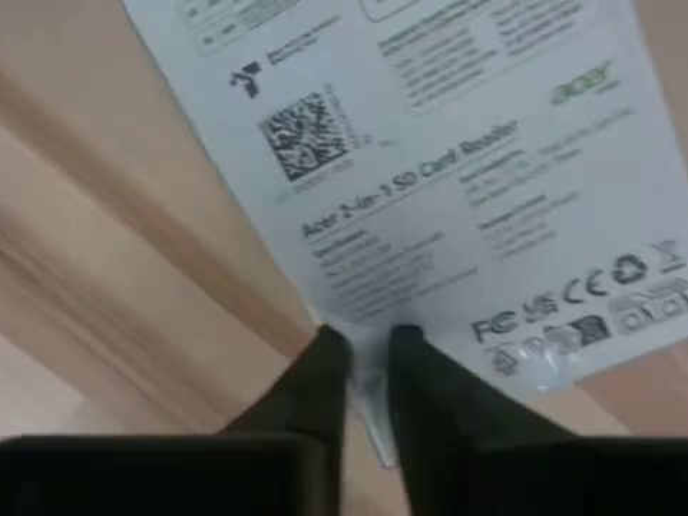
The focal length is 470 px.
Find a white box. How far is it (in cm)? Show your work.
Location: (436, 187)
Edges: (260, 233), (650, 64)
Size in the image = √((650 - 260)² + (233 - 64)²) = 425 px
Physical size ≈ 7.8 cm
Depth = focal length · physical size / size in the image = 470 · 7.8 / 425 = 8.6 cm
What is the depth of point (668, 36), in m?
0.084
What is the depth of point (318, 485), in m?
0.046
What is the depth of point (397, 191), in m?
0.090
